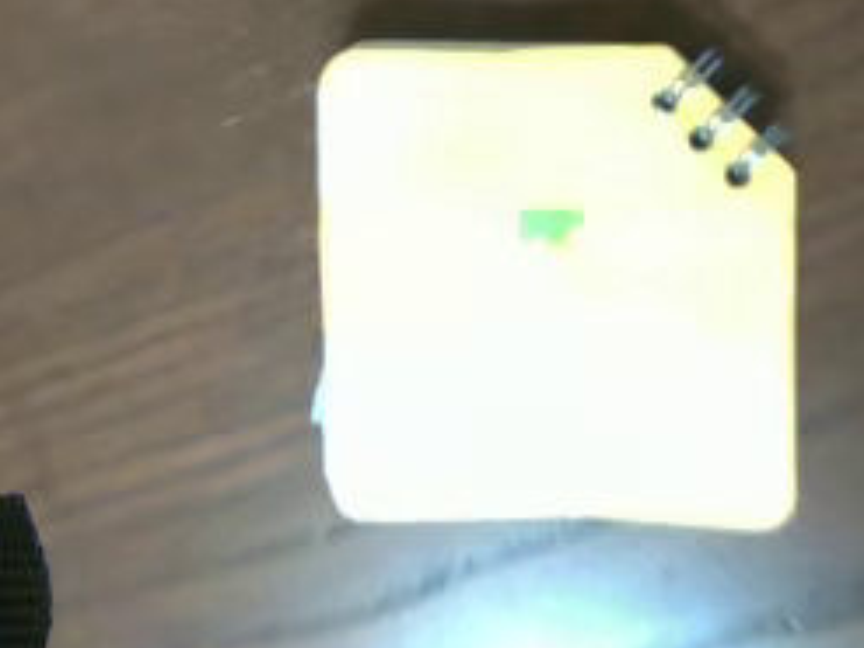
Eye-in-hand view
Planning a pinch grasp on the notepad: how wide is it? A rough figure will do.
about 0.08 m

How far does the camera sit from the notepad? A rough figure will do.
about 0.19 m

